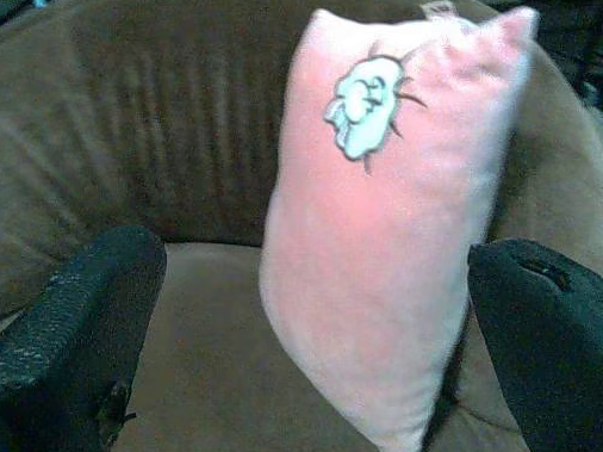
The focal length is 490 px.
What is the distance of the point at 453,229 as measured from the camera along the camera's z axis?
1.273ft

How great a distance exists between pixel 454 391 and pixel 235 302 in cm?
27.9

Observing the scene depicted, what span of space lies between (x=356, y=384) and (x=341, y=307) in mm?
77

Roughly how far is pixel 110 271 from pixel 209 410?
0.482 metres

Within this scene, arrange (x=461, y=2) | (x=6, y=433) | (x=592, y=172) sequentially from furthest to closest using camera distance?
(x=461, y=2) > (x=592, y=172) > (x=6, y=433)

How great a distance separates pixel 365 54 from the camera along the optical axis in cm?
41.8

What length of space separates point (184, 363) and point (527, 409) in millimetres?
517

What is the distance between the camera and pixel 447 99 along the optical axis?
356 millimetres

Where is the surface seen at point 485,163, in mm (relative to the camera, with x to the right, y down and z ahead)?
(136, -46, 370)

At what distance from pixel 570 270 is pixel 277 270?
1.428ft

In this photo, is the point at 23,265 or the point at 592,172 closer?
the point at 592,172

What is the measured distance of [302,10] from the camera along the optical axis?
59.7 cm

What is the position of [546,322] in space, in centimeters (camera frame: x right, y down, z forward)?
(3.8, 1.5, 7.8)

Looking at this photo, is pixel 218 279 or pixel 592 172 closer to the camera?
pixel 592 172

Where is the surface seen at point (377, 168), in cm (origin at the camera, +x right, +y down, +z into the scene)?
(5.9, -4.6, 39.1)

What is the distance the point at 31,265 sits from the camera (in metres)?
0.654

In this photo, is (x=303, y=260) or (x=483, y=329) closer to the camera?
(x=483, y=329)

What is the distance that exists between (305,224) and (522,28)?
23.3cm

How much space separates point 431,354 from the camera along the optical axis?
0.434 meters

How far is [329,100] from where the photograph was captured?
43.3 cm

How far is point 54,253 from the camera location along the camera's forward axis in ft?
2.213

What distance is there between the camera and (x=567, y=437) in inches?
2.99

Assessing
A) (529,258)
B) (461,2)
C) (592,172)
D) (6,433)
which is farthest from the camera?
(461,2)
